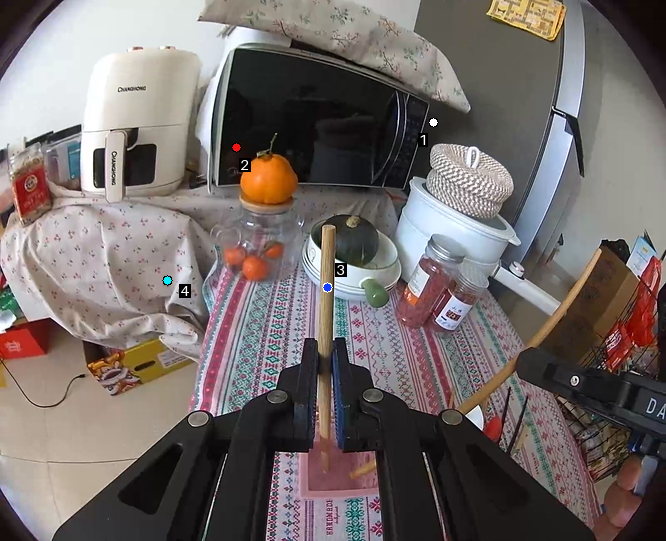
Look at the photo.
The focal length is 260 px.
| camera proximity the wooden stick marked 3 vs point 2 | the wooden stick marked 3 |
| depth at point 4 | 434 millimeters |
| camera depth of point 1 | 633 millimeters |
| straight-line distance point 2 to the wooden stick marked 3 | 355 millimeters |
